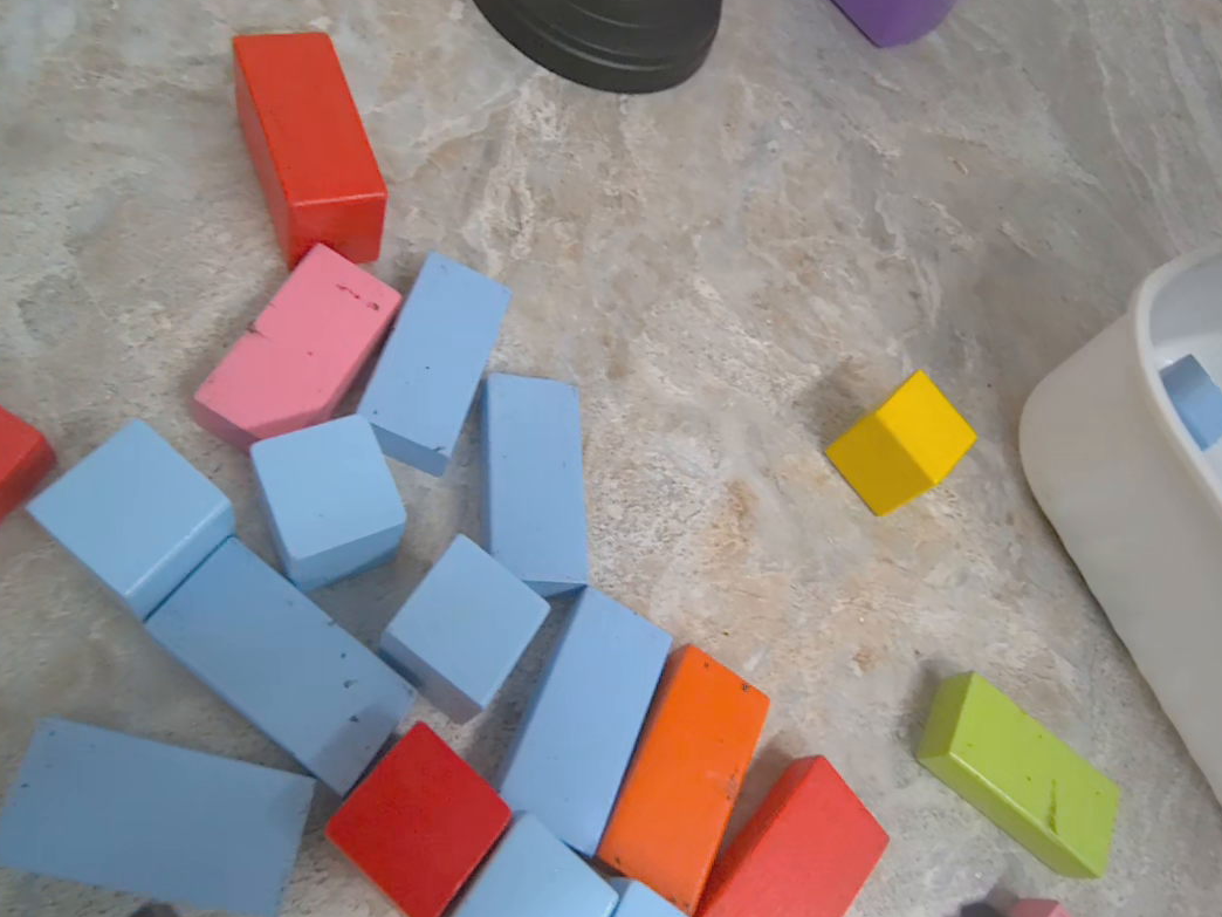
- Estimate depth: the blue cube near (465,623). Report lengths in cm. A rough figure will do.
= 18
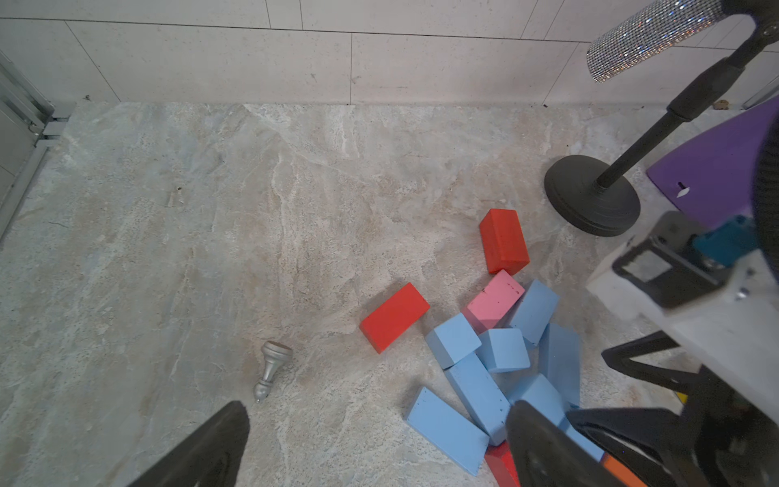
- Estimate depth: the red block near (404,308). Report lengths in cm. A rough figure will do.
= 24
